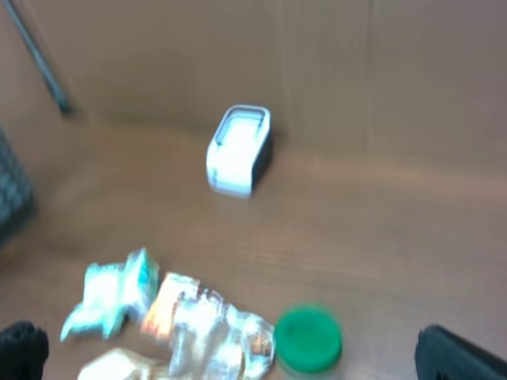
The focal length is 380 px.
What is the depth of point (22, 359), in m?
0.082
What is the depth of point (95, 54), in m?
0.848
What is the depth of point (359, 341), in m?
0.426
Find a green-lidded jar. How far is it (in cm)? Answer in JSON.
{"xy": [308, 343], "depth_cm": 35.1}
